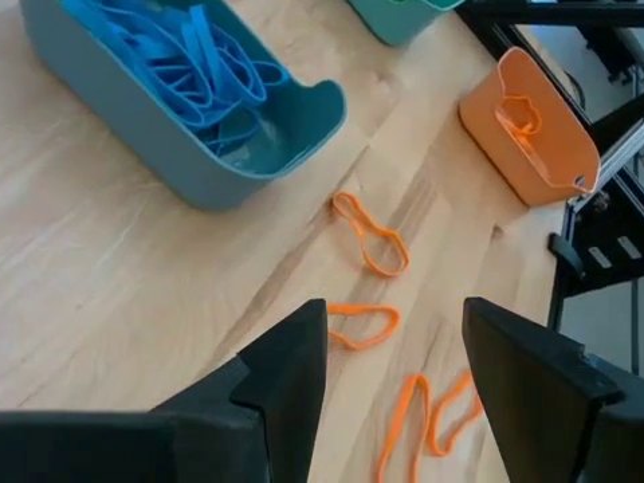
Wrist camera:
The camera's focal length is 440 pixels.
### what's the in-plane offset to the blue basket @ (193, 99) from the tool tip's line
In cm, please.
Left by 9.6 cm / up by 5.0 cm

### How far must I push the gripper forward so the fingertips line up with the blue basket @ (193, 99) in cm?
15.0 cm

